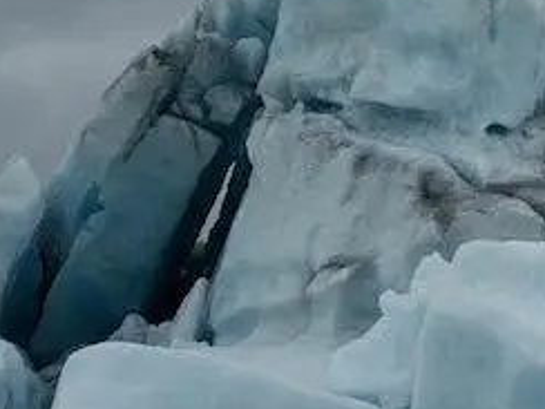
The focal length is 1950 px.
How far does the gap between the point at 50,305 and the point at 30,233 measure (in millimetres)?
2213

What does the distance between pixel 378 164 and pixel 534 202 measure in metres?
1.63

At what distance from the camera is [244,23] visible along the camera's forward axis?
23.9 meters

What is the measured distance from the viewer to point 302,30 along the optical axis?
70.6 feet

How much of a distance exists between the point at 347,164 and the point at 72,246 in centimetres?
484

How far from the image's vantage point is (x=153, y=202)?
2337 centimetres

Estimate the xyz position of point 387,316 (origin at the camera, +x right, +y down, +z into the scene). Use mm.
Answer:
(796, 773, 13497)

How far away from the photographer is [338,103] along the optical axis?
824 inches

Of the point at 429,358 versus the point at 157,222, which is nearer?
the point at 429,358

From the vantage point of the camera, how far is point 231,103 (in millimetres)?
23257

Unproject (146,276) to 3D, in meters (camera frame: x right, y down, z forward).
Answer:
(-1.55, 0.88, 24.19)

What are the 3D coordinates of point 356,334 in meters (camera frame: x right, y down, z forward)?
(0.82, 1.27, 19.16)

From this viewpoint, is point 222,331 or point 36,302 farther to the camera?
point 36,302

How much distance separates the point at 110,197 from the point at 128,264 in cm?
113

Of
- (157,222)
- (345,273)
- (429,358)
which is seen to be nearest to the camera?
(429,358)

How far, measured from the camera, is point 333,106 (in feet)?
69.2

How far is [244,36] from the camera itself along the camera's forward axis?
24.0 metres

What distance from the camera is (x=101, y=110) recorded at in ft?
74.5

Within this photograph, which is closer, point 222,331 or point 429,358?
point 429,358

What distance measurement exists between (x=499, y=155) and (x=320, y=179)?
201 centimetres

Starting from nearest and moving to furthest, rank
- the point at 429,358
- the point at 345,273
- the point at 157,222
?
the point at 429,358
the point at 345,273
the point at 157,222

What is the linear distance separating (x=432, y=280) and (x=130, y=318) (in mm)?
9631

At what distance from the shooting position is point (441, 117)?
68.1 ft
